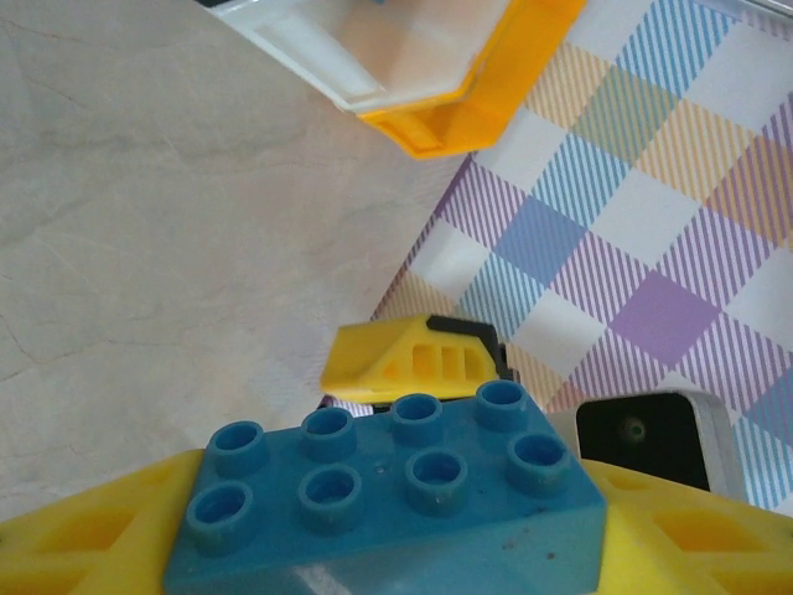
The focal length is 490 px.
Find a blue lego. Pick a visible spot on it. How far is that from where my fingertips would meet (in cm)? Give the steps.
Where the fingertips would meet: at (393, 483), depth ≈ 9.3 cm
Blue lego: at (428, 496), depth ≈ 6.9 cm
Forward = object depth - fingertip depth = 6.9 - 9.3 = -2.4 cm
Right of the fingertips ≈ 0.5 cm
Down from the fingertips ≈ -0.7 cm
Total distance = √(forward² + right² + down²) = √((-2.4)² + 0.5² + (-0.7)²) = 2.5 cm
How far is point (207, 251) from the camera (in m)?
0.30
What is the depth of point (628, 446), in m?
0.16
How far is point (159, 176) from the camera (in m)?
0.24
